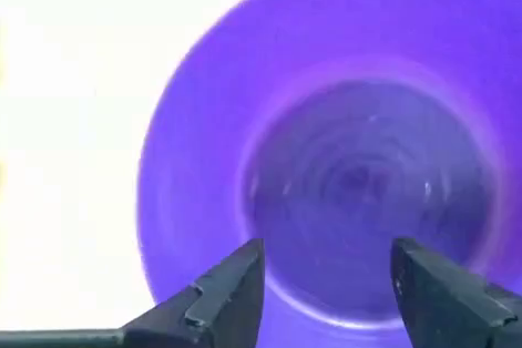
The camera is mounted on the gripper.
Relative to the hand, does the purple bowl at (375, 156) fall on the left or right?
Right!
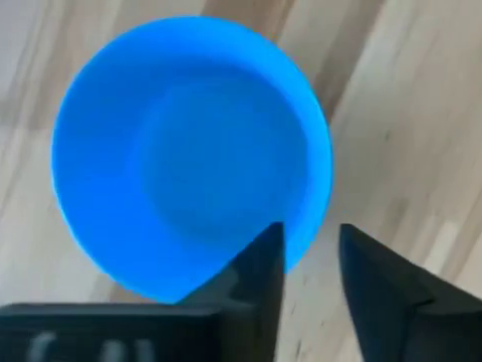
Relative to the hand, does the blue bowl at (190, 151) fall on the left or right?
Left!
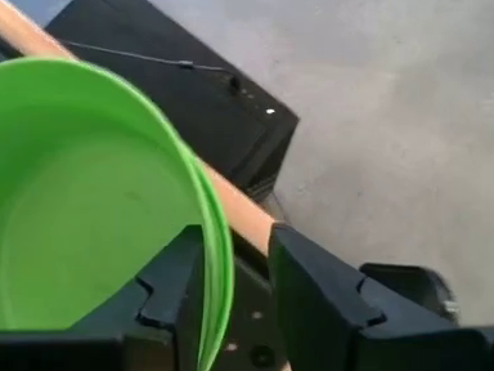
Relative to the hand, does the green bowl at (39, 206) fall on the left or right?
Left!
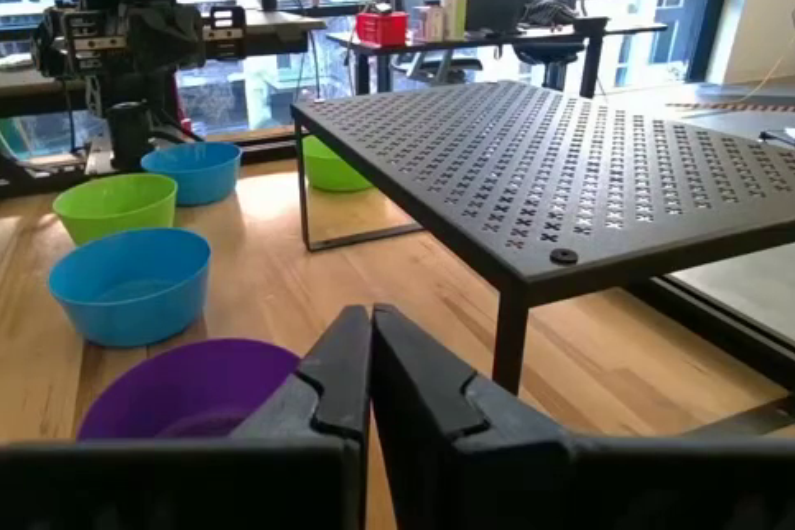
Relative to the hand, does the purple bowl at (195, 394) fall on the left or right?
Left!
